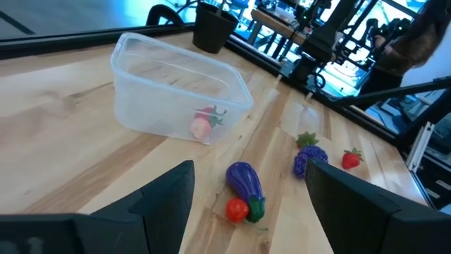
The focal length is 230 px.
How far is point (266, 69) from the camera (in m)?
0.743
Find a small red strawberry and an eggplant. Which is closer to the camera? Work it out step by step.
Small red strawberry: at (351, 159), depth ≈ 45.0 cm
Eggplant: at (242, 177), depth ≈ 27.6 cm
Compare the depths: 27.6 < 45.0
Closer to the camera: eggplant
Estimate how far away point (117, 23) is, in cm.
265.0
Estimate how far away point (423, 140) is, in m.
0.632
